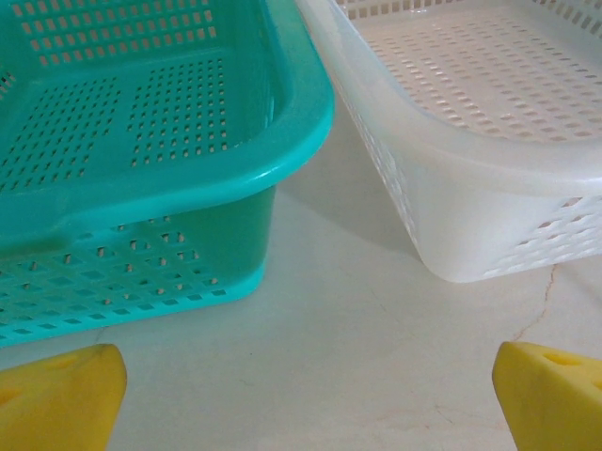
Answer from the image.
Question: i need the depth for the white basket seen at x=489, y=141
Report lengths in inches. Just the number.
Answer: 3.0

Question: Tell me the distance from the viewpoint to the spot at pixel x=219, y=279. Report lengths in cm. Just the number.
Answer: 14.4

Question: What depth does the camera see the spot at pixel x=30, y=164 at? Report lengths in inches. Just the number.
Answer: 10.3

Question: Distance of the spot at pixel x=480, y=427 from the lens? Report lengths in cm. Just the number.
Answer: 13.3

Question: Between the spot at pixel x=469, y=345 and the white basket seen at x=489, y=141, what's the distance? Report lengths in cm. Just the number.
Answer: 10.7

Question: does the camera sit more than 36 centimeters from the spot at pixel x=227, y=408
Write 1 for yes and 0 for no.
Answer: 0

